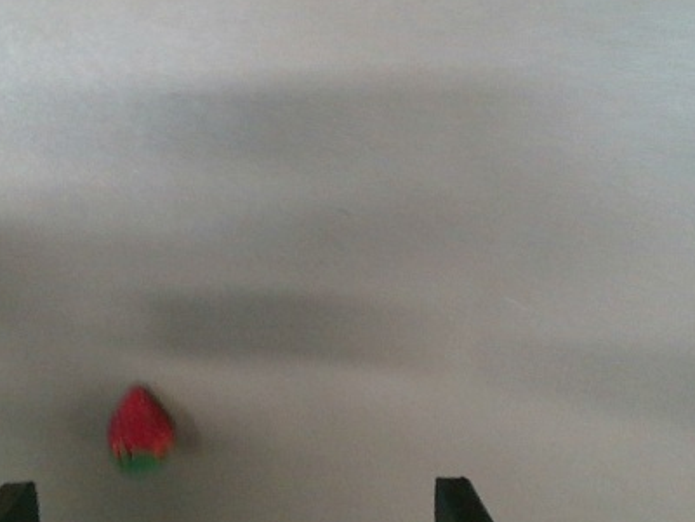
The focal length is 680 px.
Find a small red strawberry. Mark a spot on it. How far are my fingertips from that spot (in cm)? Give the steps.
Where the fingertips would meet: pixel (238, 489), depth: about 16.4 cm
Small red strawberry: pixel (141, 428), depth: about 33.3 cm
Ahead = object depth - fingertip depth = 33.3 - 16.4 = 16.9 cm
Right of the fingertips: about -5.9 cm
Down from the fingertips: about 3.2 cm
Straight-line distance = sqrt(ahead^2 + right^2 + down^2) = sqrt(16.9^2 + (-5.9)^2 + 3.2^2) = 18.2 cm
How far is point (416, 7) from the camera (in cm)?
25.6
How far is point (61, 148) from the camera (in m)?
0.320
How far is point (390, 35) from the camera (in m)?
0.262
